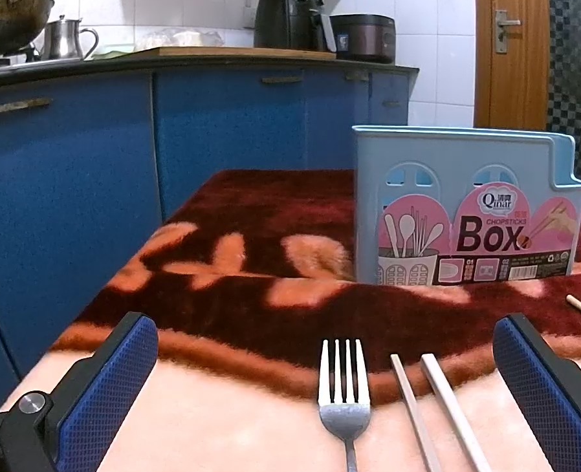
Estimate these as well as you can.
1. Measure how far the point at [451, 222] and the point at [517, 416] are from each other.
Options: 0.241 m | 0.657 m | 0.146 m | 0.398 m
0.146 m
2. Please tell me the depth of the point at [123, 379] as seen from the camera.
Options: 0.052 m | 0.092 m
0.092 m
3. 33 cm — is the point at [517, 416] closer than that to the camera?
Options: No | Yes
Yes
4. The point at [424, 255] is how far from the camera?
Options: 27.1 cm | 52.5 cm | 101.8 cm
27.1 cm
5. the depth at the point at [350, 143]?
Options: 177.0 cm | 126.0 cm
126.0 cm
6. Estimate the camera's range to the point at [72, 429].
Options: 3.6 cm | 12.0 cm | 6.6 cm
6.6 cm
